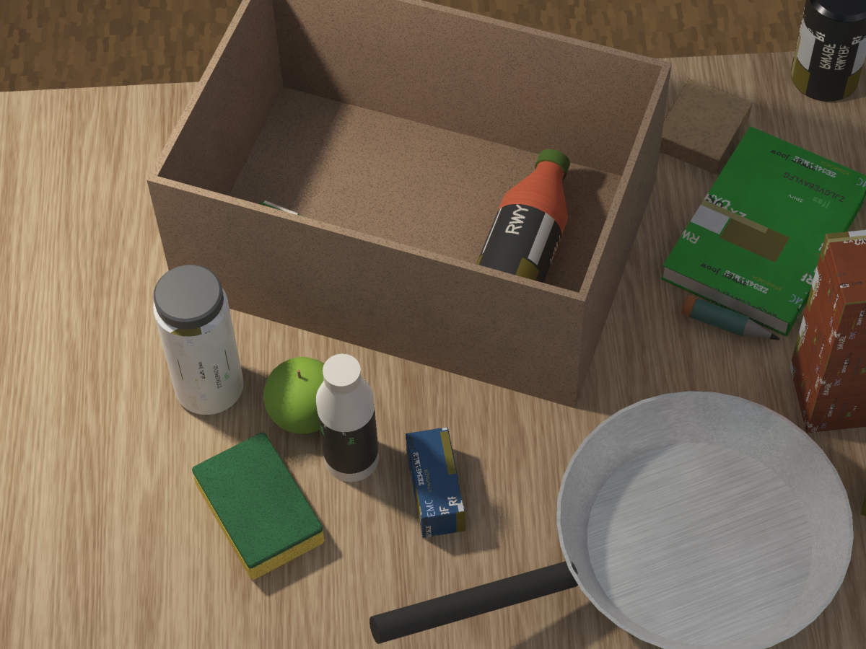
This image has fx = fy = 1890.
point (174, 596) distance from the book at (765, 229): 2 ft
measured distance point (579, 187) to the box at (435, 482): 1 ft
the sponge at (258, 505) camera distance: 5 ft
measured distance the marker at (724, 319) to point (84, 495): 2 ft
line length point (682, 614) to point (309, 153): 2 ft
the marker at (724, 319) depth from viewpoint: 5 ft
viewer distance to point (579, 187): 6 ft
